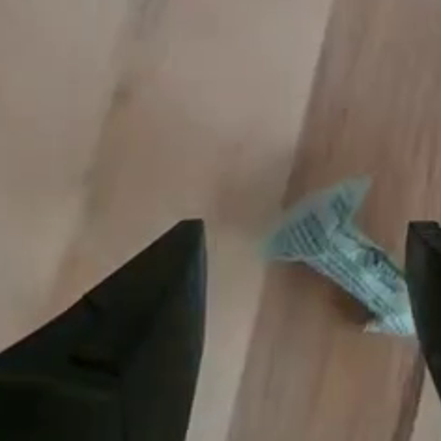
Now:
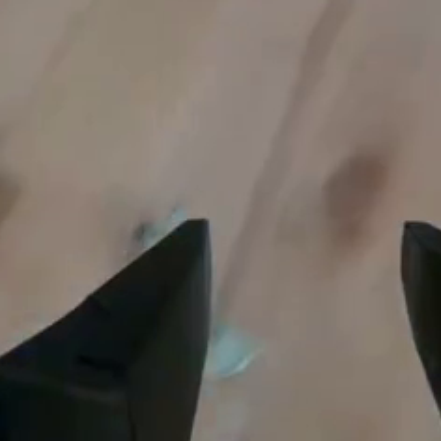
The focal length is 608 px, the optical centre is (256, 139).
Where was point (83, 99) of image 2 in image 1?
out of view
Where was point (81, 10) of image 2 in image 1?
out of view
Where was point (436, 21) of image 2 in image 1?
out of view
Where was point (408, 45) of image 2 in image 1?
out of view
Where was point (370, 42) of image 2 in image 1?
out of view
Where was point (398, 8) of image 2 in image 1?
out of view
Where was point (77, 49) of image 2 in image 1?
out of view
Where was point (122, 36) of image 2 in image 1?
out of view
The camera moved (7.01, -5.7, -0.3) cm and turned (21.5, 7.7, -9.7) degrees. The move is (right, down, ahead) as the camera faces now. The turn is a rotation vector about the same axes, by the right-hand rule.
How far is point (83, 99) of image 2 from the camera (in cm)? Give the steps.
Same point in image 1: out of view, so can't triangulate
Estimated depth ≈ 20.7 cm
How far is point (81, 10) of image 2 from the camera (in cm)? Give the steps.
Same point in image 1: out of view, so can't triangulate
Estimated depth ≈ 22.2 cm
